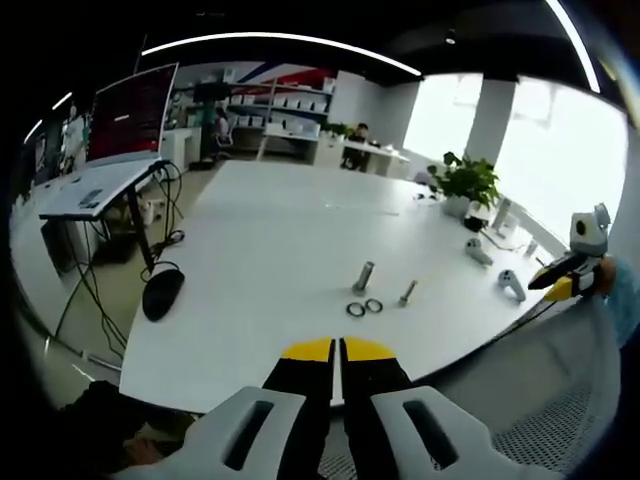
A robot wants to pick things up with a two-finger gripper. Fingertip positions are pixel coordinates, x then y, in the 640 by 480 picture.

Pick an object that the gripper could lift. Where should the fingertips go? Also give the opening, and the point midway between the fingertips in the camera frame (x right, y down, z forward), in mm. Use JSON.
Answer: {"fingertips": [[395, 289], [420, 297]], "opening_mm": 55, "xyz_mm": [142, 96, 378]}

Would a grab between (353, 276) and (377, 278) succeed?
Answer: Yes

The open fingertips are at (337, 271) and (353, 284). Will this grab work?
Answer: No

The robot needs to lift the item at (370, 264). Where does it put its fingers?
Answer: [[356, 270], [373, 282]]

